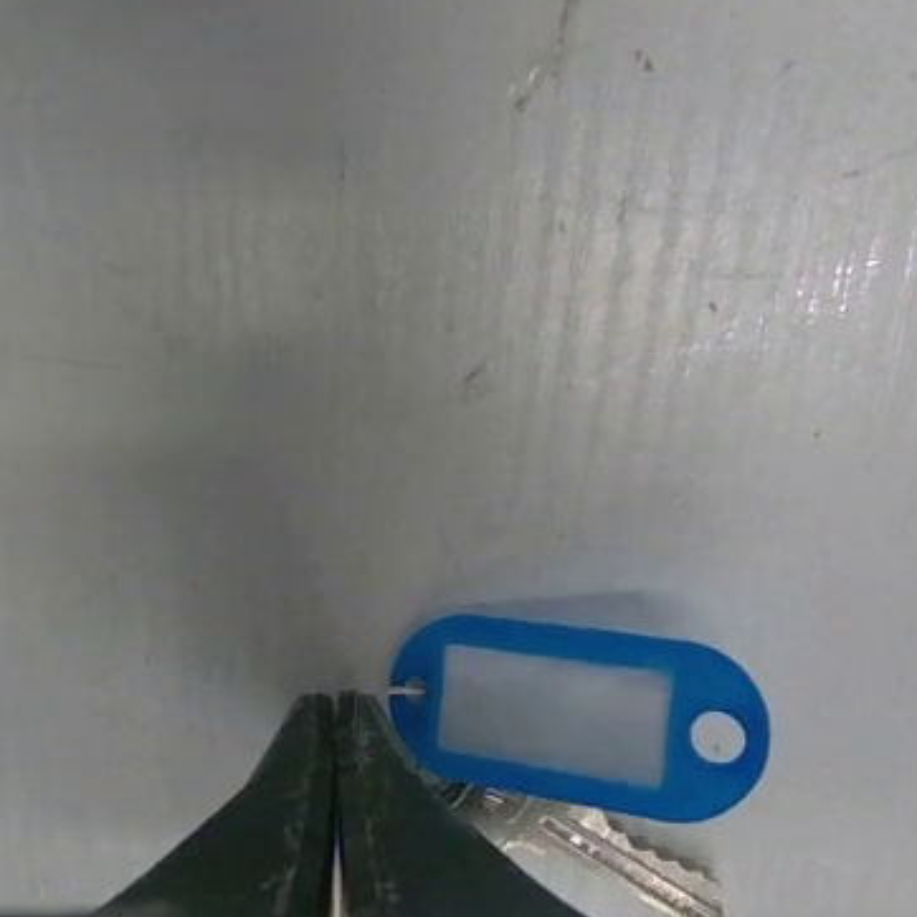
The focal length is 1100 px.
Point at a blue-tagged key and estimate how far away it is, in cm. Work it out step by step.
Pixel: (609, 720)
Opposite edges: (390, 683), (767, 746)
Span in pixels = √((767 − 390)² + (746 − 683)²) = 382 px
True span ≈ 5.3 cm
Depth = focal length × true span / span in pixels = 1100 × 5.3 / 382 = 15.3 cm
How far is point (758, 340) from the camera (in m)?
0.134
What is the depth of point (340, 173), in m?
0.129
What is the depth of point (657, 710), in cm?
15.0
